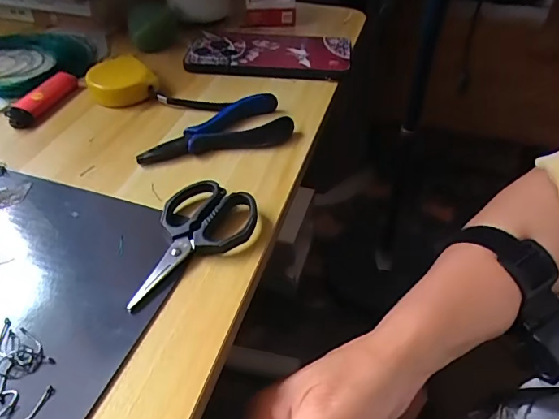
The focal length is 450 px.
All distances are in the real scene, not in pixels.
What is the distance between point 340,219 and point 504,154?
1.906 ft

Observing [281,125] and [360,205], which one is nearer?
[281,125]

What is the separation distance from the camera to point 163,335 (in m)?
0.235

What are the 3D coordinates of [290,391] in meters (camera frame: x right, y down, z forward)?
(0.006, 0.098, 0.244)

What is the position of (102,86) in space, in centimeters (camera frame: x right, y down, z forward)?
(-15.5, -10.8, 39.6)

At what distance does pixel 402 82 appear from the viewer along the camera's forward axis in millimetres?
1114

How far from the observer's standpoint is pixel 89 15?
0.490 metres

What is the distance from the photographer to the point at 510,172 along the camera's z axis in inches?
60.81

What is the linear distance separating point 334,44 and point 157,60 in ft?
0.603

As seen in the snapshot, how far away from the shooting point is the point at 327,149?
1.379 meters

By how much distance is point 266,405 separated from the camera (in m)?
0.244

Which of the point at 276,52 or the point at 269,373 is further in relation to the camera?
the point at 269,373

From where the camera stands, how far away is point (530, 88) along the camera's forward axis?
53.46 inches

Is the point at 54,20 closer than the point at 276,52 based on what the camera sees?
No

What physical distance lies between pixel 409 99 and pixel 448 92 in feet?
0.361

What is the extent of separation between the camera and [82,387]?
0.213 metres

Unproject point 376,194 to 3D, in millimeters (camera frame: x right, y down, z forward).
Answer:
(343, -53, 1597)

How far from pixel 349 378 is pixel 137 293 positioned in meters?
0.122

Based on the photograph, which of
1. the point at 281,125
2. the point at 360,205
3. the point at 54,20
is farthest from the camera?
the point at 360,205

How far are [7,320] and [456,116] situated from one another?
4.266 ft

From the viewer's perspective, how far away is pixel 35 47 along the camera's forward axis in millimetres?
476

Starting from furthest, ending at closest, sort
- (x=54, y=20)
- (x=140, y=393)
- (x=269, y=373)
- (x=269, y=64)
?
(x=269, y=373), (x=54, y=20), (x=269, y=64), (x=140, y=393)

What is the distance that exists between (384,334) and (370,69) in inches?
33.57
